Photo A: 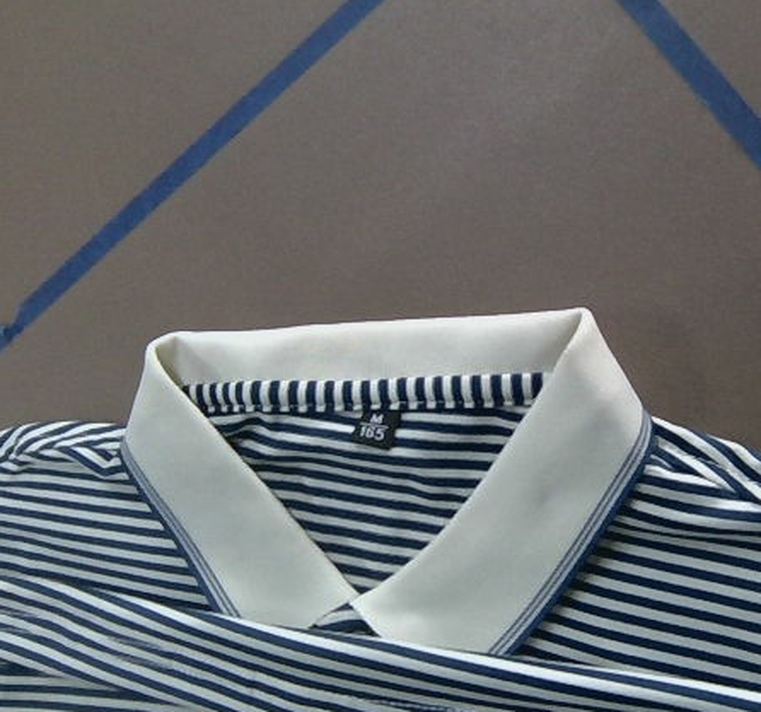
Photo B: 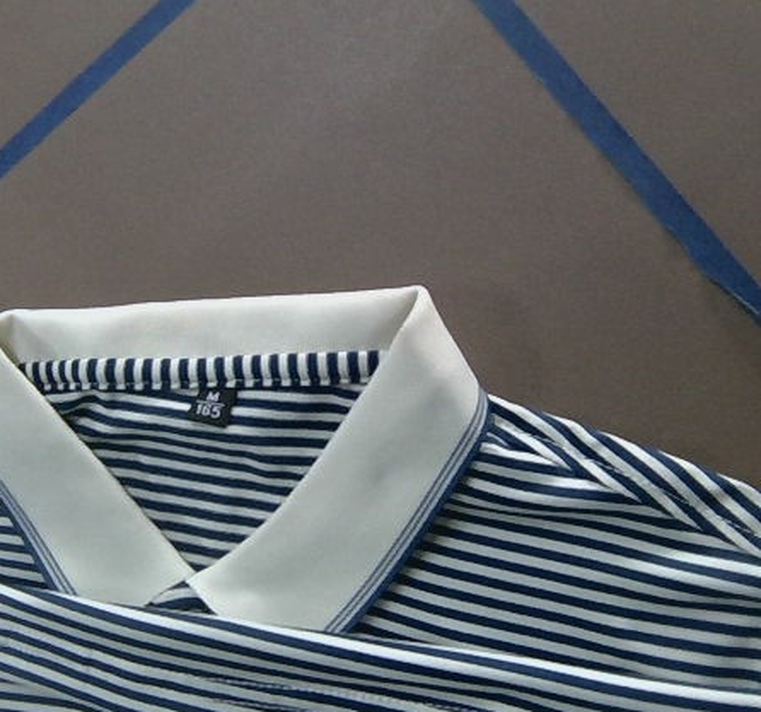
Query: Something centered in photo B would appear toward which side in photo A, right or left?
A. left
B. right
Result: B
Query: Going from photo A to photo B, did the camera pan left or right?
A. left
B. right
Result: B
